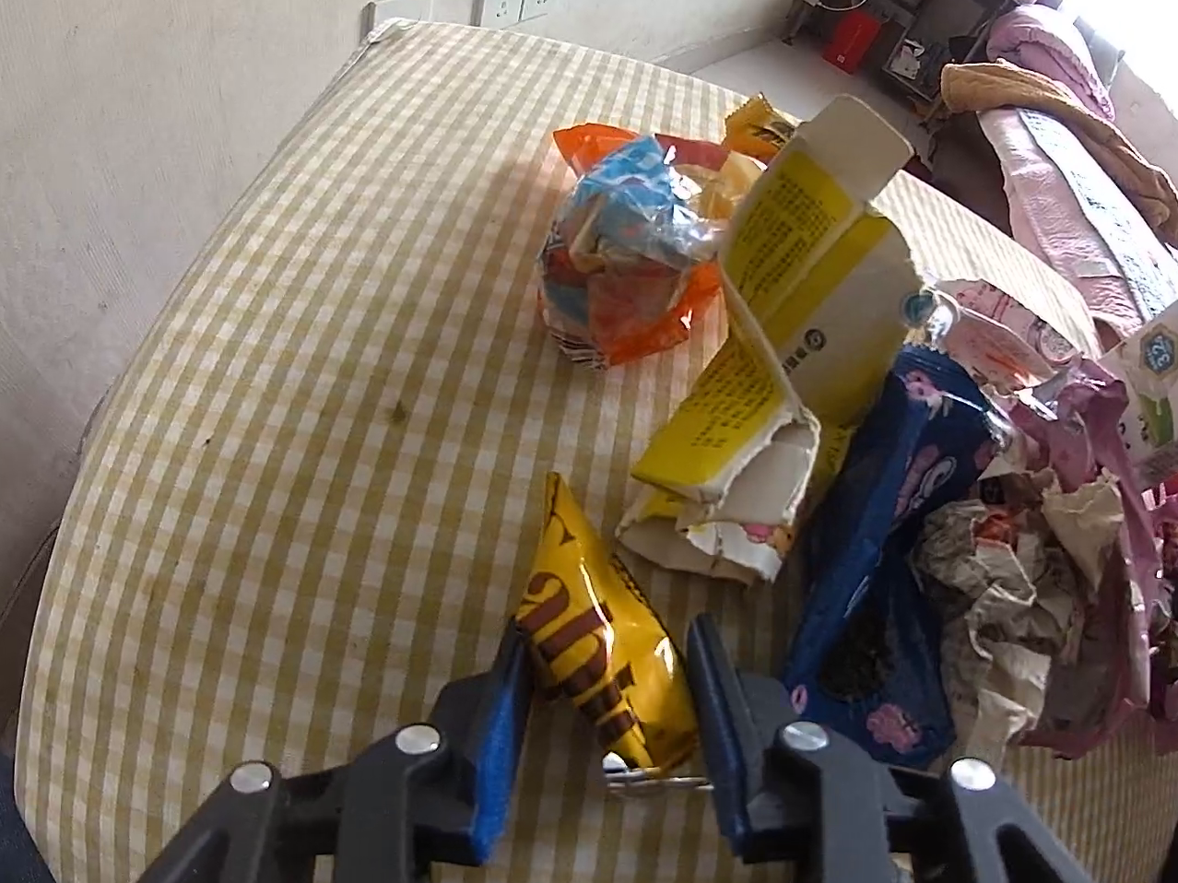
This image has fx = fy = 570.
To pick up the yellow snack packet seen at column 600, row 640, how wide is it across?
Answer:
2.5 cm
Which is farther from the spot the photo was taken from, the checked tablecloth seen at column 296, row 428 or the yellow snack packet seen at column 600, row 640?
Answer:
The checked tablecloth
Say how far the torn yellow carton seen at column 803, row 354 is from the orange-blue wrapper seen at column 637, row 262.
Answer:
4.9 cm
